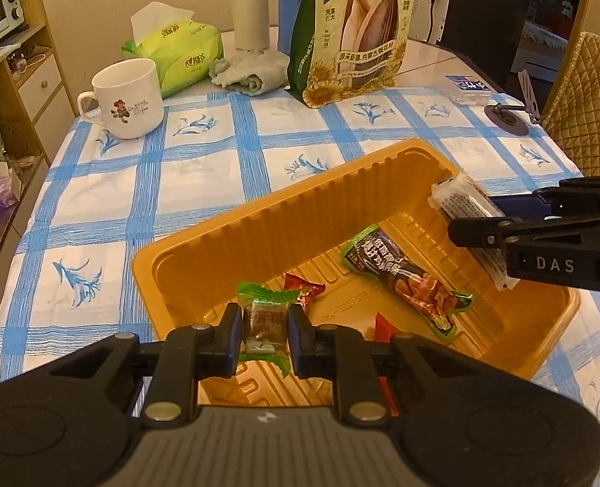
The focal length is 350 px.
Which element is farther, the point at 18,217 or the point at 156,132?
the point at 18,217

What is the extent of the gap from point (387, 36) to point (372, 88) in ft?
0.287

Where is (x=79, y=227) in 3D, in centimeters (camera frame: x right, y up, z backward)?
(-22.1, 1.4, -30.1)

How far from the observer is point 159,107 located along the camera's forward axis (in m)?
0.389

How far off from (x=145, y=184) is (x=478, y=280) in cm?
34.4

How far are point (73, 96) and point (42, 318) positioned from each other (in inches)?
45.27

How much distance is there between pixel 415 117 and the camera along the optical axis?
1.495 ft

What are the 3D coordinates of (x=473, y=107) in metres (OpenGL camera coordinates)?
(0.294, 0.220, -0.499)

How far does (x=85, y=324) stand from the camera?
24.2 cm

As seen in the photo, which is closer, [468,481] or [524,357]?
[468,481]

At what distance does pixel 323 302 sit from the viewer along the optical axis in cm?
27.3

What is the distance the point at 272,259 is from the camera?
0.273 metres

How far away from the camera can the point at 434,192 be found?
232 mm

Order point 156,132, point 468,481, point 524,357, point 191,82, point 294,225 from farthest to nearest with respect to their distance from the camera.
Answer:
point 191,82
point 156,132
point 294,225
point 524,357
point 468,481

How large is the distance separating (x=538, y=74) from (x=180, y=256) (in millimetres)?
3746

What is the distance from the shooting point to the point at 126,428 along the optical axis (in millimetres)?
51

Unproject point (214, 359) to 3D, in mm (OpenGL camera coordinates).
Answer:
(-23, -32, -91)

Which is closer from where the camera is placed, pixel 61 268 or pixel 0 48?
pixel 61 268

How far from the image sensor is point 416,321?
0.263 metres

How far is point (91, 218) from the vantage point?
0.308 meters

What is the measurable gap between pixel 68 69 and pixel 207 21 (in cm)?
53.5

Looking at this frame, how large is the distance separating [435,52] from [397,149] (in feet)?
1.746

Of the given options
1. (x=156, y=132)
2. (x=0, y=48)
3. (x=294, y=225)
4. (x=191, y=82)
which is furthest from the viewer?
(x=0, y=48)
